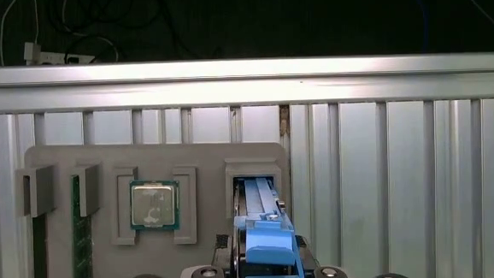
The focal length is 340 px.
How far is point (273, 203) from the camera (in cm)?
17.0
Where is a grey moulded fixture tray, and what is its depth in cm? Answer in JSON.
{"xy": [195, 158], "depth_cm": 26.2}
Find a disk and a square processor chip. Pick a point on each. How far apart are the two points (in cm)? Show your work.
Disk: at (261, 204), depth: about 17.3 cm
Square processor chip: at (153, 206), depth: about 25.2 cm
Difference in the image plane: about 8.0 cm
Depth difference = 25.2 - 17.3 = 7.9 cm
Distance = sqrt(difference in the image plane^2 + depth difference^2) = sqrt(8.0^2 + 7.9^2) = 11.2 cm
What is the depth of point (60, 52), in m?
1.104
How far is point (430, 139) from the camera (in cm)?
27.5
